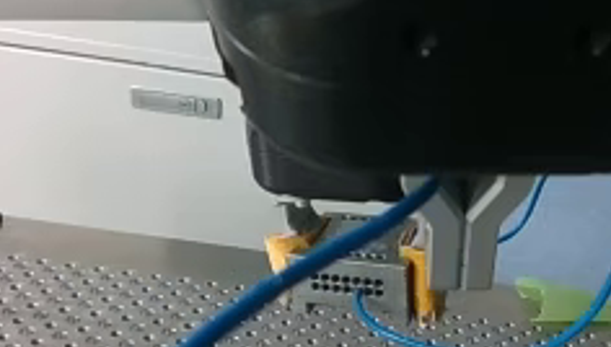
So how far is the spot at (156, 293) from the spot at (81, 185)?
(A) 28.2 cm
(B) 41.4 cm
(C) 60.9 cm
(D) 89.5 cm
C
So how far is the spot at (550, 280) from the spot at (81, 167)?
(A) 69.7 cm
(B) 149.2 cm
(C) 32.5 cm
A
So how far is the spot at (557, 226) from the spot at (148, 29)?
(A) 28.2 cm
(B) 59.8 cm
B
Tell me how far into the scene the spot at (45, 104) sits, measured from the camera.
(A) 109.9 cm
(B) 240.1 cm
A
